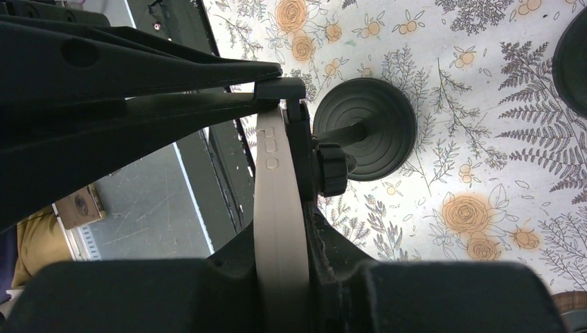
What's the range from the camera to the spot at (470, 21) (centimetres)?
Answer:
26.8 centimetres
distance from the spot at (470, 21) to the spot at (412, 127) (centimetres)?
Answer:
10.6 centimetres
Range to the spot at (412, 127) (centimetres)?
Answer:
29.9 centimetres
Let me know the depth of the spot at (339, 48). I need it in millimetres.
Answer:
325 millimetres
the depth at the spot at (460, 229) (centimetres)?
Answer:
31.1 centimetres
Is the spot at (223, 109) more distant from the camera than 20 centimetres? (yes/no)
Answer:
No
